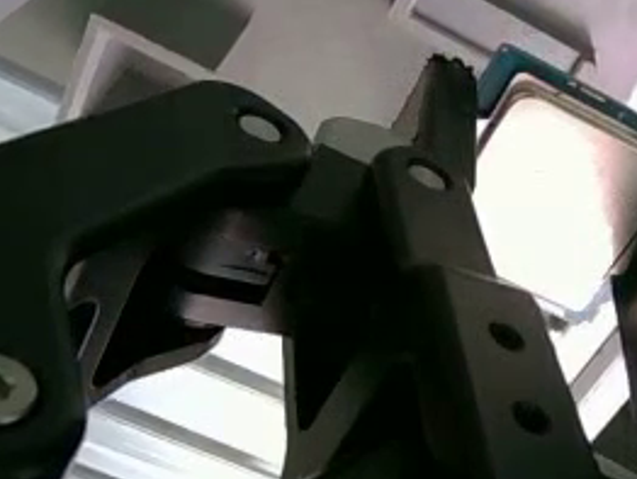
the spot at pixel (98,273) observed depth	9.7 centimeters
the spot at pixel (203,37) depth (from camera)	26.9 centimeters
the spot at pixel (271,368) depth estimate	36.4 centimeters
